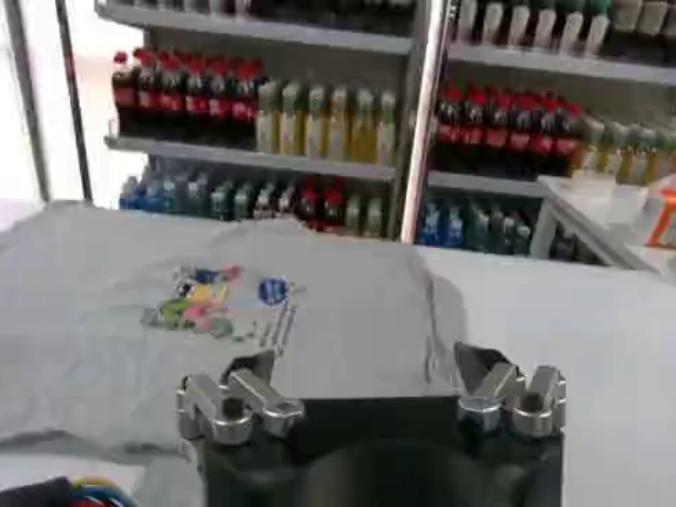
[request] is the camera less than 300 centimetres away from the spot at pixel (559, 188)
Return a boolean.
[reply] True
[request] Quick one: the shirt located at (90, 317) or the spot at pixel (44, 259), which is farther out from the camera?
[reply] The spot at pixel (44, 259)
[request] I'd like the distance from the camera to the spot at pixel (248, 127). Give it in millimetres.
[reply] 1394 millimetres
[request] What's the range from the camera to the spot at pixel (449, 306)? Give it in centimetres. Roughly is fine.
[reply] 52 centimetres
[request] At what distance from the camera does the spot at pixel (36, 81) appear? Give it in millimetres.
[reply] 1983 millimetres
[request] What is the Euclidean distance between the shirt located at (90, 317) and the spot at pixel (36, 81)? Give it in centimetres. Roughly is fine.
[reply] 202 centimetres
